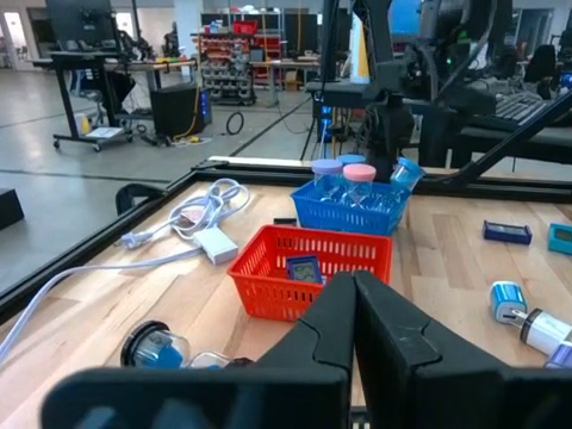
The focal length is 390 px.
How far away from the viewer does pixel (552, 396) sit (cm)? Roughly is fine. 3 centimetres
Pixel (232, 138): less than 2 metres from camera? Nope
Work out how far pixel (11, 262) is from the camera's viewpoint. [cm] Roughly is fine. 223 centimetres
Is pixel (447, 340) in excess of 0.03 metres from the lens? Yep
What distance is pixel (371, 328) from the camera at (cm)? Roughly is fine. 8 centimetres
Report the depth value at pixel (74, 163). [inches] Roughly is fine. 151 inches
